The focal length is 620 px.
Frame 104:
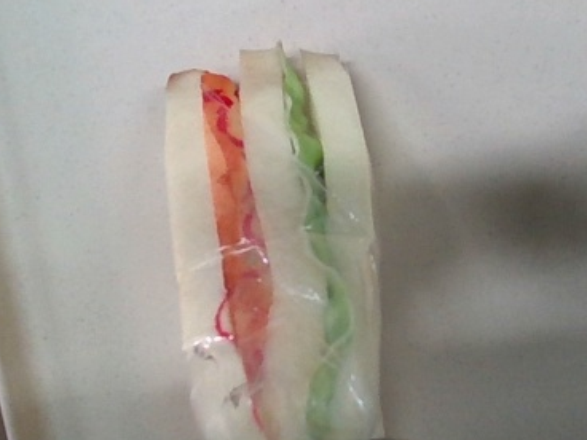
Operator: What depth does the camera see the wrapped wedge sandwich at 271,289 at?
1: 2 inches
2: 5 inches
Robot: 2
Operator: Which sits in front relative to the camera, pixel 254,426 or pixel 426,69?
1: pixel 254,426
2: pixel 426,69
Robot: 1
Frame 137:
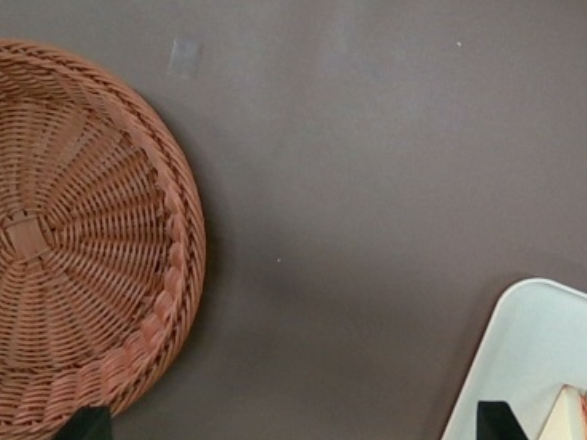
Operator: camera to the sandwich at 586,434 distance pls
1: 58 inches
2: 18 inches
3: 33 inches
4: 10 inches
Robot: 2
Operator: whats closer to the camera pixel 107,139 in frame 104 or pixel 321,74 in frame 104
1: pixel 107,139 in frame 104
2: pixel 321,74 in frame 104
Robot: 2
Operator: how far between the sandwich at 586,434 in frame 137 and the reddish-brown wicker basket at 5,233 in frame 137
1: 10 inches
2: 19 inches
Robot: 2
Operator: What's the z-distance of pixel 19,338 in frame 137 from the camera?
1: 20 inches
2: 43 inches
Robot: 1
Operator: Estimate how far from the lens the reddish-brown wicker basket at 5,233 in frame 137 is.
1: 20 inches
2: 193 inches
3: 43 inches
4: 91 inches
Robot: 1
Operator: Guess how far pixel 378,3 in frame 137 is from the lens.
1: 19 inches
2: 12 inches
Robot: 1
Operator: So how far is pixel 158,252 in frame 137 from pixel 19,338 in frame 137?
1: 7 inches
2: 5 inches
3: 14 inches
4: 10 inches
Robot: 2
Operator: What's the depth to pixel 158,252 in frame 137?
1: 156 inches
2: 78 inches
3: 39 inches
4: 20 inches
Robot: 4
